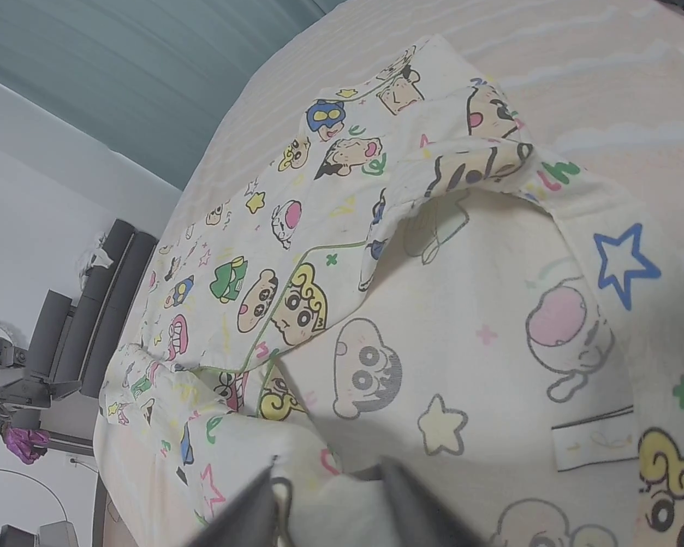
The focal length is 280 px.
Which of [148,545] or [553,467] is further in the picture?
[148,545]

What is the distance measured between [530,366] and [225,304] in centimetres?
23.2

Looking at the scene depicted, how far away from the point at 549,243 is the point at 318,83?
43.0cm

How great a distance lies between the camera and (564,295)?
9.3 centimetres

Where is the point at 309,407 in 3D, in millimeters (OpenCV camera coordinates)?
(-17, 70, 138)

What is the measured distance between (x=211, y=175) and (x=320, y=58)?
12.79 inches

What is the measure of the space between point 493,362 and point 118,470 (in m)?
0.47

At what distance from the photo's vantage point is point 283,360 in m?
0.17

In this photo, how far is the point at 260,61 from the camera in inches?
49.08

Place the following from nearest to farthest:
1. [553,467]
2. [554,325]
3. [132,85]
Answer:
[553,467]
[554,325]
[132,85]

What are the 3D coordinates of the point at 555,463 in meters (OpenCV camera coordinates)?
(0.071, 0.058, 0.066)

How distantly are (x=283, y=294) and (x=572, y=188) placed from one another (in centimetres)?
15.2

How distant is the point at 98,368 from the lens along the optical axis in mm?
1329

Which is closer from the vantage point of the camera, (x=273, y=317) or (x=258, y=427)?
(x=258, y=427)

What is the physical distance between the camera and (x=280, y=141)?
36.8 cm

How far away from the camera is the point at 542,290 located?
3.84 inches

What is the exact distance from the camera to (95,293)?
1.43 m

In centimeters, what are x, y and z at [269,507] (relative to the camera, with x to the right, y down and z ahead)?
(-2.0, 6.5, 6.1)

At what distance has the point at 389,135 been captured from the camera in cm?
19.2

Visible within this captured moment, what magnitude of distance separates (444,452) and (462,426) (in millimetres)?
12

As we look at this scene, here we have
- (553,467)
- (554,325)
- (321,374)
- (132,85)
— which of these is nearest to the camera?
(553,467)

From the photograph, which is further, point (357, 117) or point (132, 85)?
point (132, 85)

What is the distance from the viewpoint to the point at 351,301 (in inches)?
5.93
